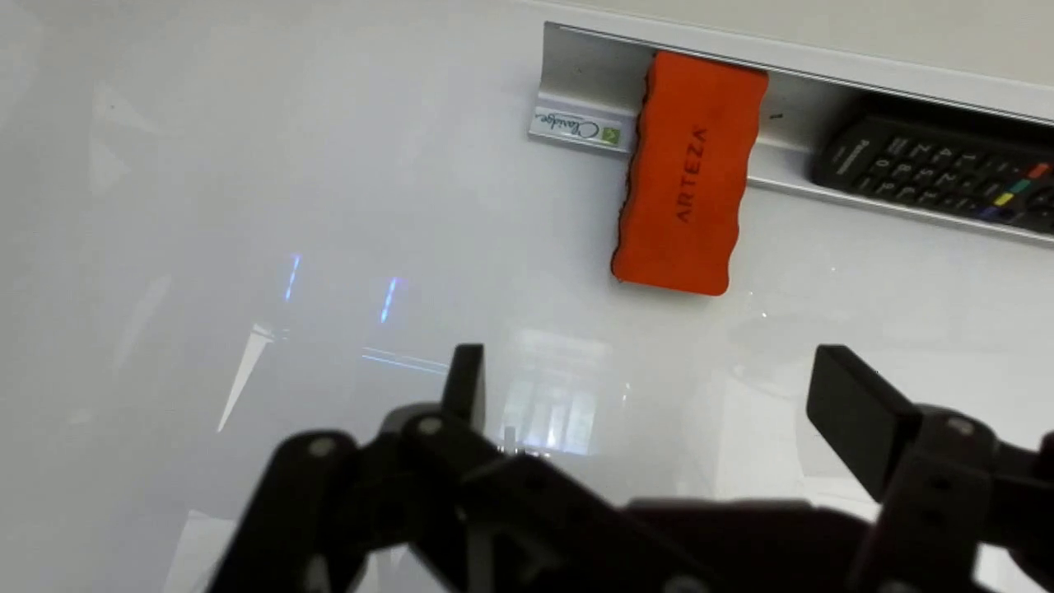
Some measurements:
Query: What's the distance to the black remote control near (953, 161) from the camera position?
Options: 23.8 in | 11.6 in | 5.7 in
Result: 11.6 in
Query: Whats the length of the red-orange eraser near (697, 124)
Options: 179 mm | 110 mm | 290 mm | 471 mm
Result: 110 mm
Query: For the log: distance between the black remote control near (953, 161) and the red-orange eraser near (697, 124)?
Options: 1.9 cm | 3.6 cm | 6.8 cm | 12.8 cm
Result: 12.8 cm
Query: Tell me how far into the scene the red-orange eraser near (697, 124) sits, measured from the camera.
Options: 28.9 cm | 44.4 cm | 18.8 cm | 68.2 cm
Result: 28.9 cm
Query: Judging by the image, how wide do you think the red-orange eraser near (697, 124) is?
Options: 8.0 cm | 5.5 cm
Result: 5.5 cm
